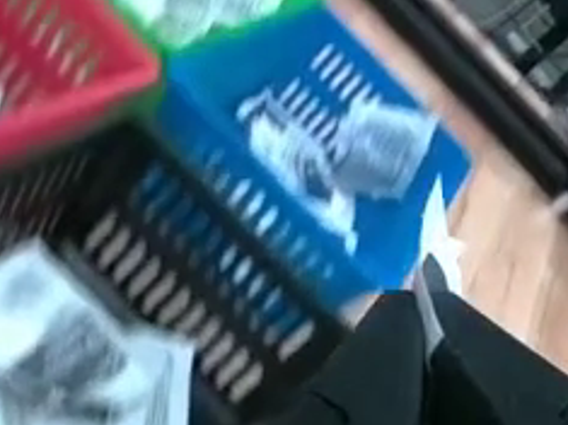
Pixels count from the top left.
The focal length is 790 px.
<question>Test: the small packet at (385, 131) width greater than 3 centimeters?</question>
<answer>yep</answer>
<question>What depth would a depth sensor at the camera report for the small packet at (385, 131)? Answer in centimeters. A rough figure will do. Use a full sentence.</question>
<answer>The scene depth at the small packet at (385, 131) is 38 centimeters.</answer>
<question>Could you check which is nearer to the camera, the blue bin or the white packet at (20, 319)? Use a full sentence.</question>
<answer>Between the blue bin and the white packet at (20, 319), the one closer to the camera is the white packet.</answer>
